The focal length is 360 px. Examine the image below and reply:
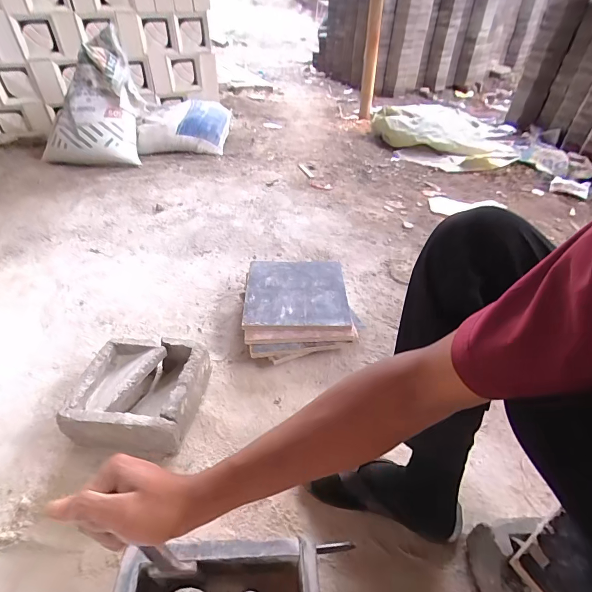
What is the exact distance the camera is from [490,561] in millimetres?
517

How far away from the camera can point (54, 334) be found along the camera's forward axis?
2.739 ft

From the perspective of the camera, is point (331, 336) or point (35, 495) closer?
point (35, 495)

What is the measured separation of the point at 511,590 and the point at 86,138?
6.015 ft

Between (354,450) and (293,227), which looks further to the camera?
(293,227)

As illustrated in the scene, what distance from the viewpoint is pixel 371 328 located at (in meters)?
0.930

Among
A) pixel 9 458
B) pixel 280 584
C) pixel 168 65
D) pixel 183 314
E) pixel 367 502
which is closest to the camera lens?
pixel 280 584

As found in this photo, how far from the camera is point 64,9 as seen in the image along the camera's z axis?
1.515 meters

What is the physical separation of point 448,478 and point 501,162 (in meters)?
2.018

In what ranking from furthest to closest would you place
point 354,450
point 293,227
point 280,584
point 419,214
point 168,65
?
point 168,65
point 419,214
point 293,227
point 280,584
point 354,450

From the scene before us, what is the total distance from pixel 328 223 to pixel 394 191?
54.1cm

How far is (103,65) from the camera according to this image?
1.348 metres

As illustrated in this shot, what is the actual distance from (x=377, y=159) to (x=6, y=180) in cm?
174.3

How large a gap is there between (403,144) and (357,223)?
1.109 meters

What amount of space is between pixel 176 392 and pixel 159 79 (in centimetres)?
180.3

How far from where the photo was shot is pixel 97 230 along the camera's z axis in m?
1.183

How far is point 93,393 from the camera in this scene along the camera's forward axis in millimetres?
656

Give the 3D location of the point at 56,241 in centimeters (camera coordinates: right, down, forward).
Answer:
(-74.5, -16.9, 111.5)

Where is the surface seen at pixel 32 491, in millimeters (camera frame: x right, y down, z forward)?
(-439, 326, 598)

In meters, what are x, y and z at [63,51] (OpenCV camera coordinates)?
(-1.045, -1.097, 1.613)

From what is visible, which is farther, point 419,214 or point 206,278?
point 419,214

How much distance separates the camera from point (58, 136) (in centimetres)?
147.1

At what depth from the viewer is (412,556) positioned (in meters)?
0.566
